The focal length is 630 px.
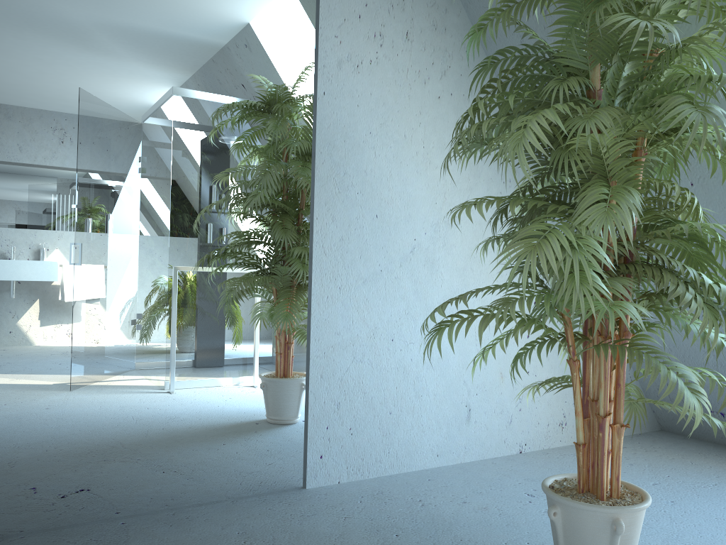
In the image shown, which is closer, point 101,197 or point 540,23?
point 101,197

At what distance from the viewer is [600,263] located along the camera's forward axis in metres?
1.72

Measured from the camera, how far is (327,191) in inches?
97.3

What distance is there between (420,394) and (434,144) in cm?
108

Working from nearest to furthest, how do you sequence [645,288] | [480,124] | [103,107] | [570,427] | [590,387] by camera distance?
[480,124] → [590,387] → [645,288] → [103,107] → [570,427]

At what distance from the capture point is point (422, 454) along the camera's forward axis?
2721 millimetres

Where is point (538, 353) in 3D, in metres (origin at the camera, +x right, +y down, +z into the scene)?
(0.49, 0.23, 1.75)

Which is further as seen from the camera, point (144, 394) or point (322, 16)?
point (322, 16)

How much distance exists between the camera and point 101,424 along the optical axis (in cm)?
207

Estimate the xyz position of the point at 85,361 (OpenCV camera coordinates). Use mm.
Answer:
(-901, 289, 2041)

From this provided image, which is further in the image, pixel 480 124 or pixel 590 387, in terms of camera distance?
pixel 590 387

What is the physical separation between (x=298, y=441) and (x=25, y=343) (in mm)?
1026

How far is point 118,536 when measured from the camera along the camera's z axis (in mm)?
1954

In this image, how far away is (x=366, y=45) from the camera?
8.39ft

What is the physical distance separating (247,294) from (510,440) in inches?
58.8

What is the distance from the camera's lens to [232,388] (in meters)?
2.30

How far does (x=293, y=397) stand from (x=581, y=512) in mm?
1161

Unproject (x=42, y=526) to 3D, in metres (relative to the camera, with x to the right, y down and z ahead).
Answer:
(-1.01, 0.80, 1.98)

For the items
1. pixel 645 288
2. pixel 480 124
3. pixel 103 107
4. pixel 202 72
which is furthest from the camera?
pixel 202 72

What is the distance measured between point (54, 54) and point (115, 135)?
300mm

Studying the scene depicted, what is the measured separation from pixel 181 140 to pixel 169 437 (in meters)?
1.03

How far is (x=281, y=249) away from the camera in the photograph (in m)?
2.39

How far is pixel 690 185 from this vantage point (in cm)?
252
